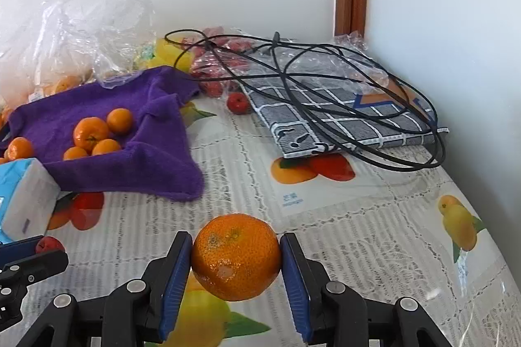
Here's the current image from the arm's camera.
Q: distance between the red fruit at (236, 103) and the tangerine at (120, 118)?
Roughly 141 mm.

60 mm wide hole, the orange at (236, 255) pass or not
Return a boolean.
True

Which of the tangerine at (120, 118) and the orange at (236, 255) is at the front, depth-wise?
The orange.

